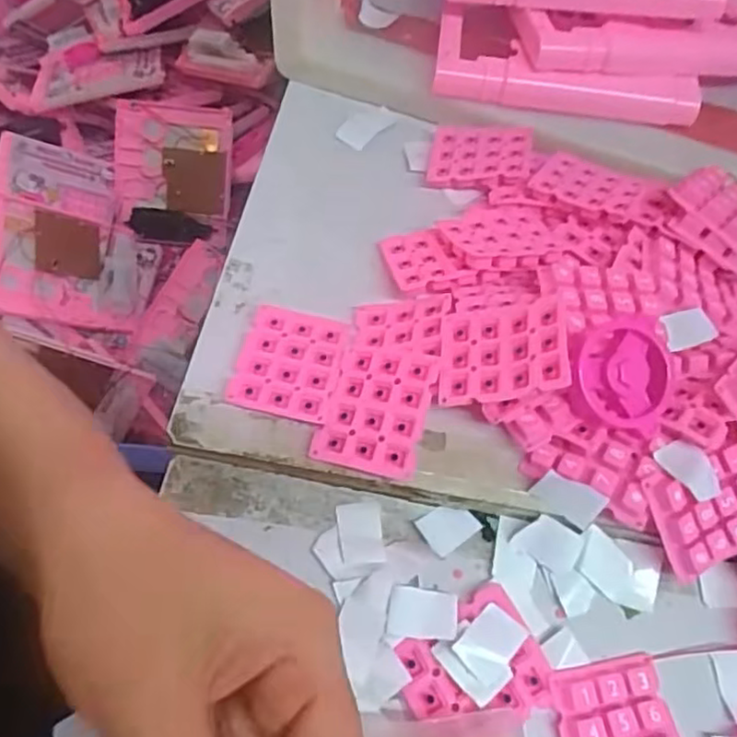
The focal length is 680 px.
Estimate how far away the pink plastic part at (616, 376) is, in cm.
30.6
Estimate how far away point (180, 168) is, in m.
0.807
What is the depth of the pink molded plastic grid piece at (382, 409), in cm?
32.1
